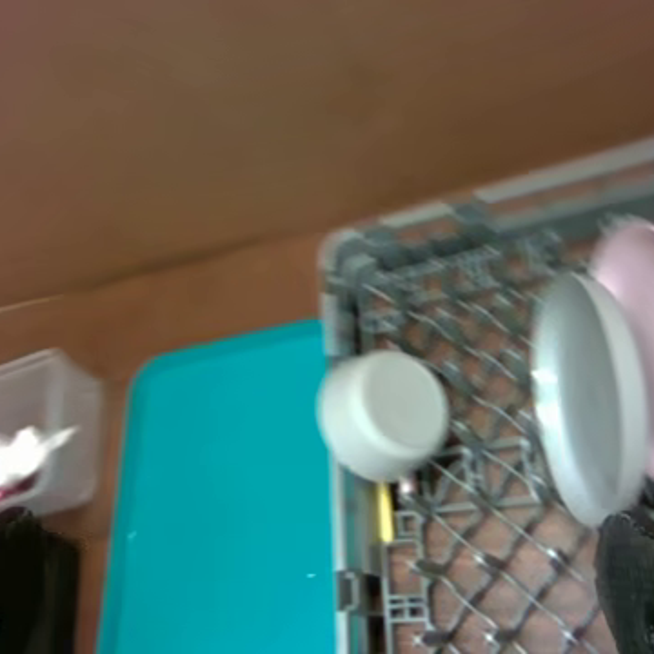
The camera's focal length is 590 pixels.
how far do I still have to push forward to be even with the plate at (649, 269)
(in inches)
Roughly 13.3 inches
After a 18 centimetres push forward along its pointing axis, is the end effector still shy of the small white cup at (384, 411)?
Yes
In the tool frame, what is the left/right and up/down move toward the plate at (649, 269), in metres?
Right 0.239 metres; down 0.071 metres
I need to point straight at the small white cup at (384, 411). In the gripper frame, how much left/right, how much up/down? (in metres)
Right 0.051 metres; down 0.200 metres
